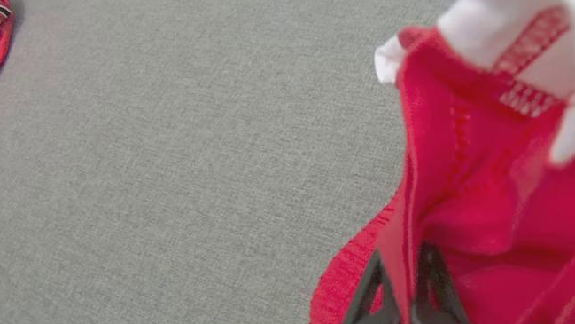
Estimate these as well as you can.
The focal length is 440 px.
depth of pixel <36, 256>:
304 millimeters
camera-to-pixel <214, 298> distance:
226 millimeters
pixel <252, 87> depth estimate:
291 millimeters
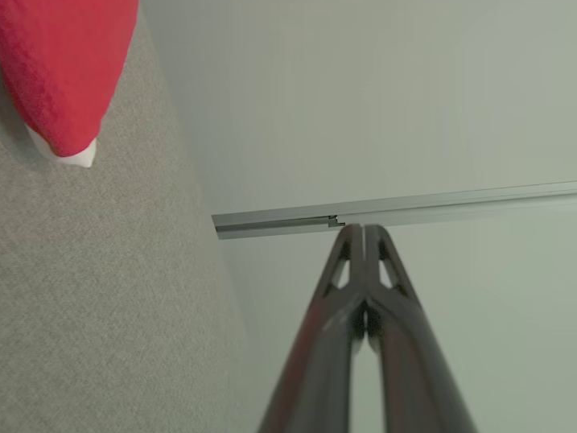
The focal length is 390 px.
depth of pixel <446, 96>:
647 millimeters
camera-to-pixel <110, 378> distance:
261 millimeters
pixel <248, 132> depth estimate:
727 millimeters
